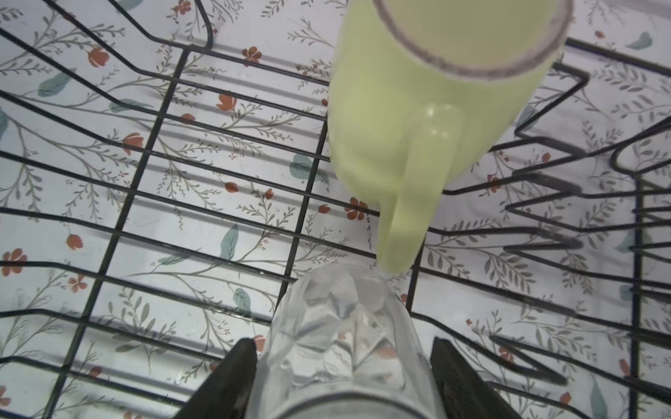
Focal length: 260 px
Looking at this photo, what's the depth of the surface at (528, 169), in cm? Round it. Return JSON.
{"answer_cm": 20}

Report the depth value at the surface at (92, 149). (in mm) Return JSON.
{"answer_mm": 197}

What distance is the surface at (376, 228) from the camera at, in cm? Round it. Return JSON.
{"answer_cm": 19}

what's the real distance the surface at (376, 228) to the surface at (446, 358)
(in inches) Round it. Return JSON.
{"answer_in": 4}

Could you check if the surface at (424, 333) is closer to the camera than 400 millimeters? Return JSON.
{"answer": true}

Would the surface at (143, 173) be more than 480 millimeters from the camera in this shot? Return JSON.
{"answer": false}

